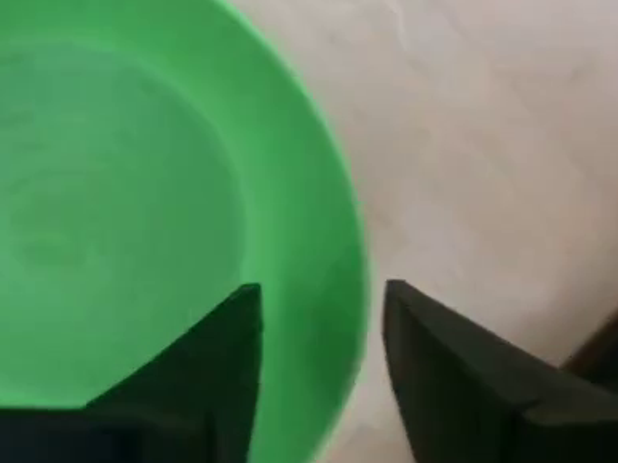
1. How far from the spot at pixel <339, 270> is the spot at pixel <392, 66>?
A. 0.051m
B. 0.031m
A. 0.051m
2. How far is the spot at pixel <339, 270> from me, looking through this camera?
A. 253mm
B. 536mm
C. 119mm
C. 119mm
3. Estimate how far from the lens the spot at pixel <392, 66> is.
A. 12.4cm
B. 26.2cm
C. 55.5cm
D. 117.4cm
A. 12.4cm
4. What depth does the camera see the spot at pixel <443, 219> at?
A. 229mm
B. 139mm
B. 139mm
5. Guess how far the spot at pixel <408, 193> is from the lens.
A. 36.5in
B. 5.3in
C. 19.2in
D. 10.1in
B. 5.3in
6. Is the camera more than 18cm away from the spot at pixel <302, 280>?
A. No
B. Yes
A. No
